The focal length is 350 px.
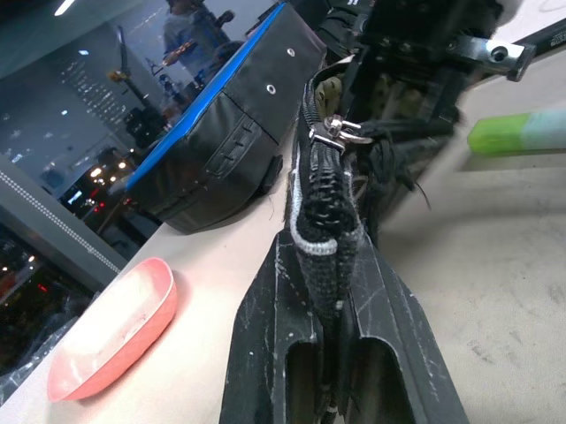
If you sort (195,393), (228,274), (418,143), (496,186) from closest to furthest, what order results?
(418,143) < (496,186) < (195,393) < (228,274)

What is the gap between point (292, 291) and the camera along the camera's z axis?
68mm

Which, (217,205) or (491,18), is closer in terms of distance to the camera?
(491,18)

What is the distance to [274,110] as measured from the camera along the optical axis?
452mm

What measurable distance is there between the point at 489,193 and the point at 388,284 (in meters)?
0.178

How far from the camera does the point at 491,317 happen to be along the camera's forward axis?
0.155 m

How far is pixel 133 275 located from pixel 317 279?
0.406 m

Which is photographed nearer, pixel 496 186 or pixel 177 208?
pixel 496 186

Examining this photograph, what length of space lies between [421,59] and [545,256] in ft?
0.352

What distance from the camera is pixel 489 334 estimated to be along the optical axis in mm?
150

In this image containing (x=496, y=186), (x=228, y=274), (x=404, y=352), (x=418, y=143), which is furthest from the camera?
(x=228, y=274)

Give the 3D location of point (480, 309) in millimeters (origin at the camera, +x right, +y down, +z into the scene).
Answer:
(93, 45, 161)

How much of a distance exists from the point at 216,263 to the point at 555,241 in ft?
0.999

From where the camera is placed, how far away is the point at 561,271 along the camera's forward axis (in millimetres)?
151

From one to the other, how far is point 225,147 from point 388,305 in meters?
0.346

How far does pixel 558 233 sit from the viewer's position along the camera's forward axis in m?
0.165

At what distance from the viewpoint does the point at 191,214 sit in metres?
0.466

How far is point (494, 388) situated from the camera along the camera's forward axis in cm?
13.4

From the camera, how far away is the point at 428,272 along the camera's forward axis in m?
0.195

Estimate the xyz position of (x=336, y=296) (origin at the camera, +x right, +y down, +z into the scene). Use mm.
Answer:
(10, 15, 64)

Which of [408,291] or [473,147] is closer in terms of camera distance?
[408,291]

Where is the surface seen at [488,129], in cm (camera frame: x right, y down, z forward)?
(14.2, -5.8, 23.8)
